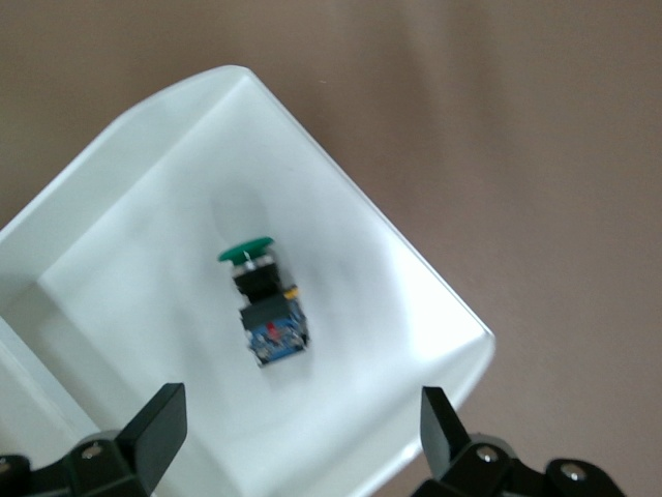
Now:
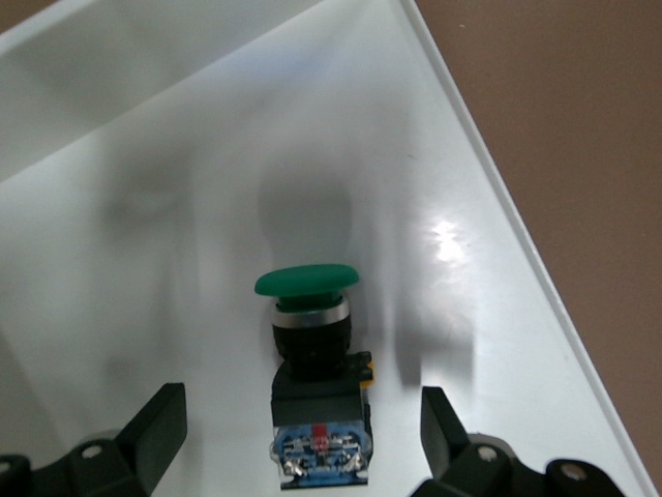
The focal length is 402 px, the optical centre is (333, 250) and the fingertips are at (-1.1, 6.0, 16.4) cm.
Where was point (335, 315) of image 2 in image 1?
[264, 264]
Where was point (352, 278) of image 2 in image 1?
[268, 242]
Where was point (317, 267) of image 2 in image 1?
[250, 243]
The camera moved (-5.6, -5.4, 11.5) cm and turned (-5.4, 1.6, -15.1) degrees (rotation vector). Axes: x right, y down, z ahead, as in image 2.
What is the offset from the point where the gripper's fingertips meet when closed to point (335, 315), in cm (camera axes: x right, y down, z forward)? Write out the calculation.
In image 1: (264, 264)
Lens distortion: small
Corrected for the turn = (264, 264) rotated by (5.4, -1.6, 15.1) degrees = (256, 206)
Disparity in y = 206 - 315 = -109 px
Pixels from centre = 206 - 250 = -44 px
Depth = (focal length * move down - pixels from centre * move ahead) / disparity = (402 * (-5.4) - (-44) * 11.5) / (-109) = (-2170.8 - (-506)) / (-109) = -1664.8 / (-109) = 15.3 cm
Right of the camera = (x - centre x) * depth / focal length = (335 - 333) * 15.3 / 402 = 0.1 cm
Down from the camera = (y - centre y) * depth / focal length = (315 - 250) * 15.3 / 402 = 2.5 cm
Offset = (right, down, depth) - fingertips = (0.1, 2.5, 15.3) - (-1.1, 6.0, 16.4) = (1.2, -3.5, -1.1) cm
Would the fingertips close on that exact spot? no
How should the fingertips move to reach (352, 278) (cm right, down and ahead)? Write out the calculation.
In image 1: (268, 242)
Lens distortion: small
Corrected for the turn = (268, 242) rotated by (5.4, -1.6, 15.1) degrees = (265, 186)
Disparity in y = 186 - 278 = -92 px
Pixels from centre = 186 - 250 = -64 px
Depth = (focal length * move down - pixels from centre * move ahead) / disparity = (402 * (-5.4) - (-64) * 11.5) / (-92) = (-2170.8 - (-736)) / (-92) = -1434.8 / (-92) = 15.6 cm
Right of the camera = (x - centre x) * depth / focal length = (352 - 333) * 15.6 / 402 = 0.7 cm
Down from the camera = (y - centre y) * depth / focal length = (278 - 250) * 15.6 / 402 = 1.1 cm
Offset = (right, down, depth) - fingertips = (0.7, 1.1, 15.6) - (-1.1, 6.0, 16.4) = (1.8, -4.9, -0.8) cm
Would the fingertips close on that exact spot? no
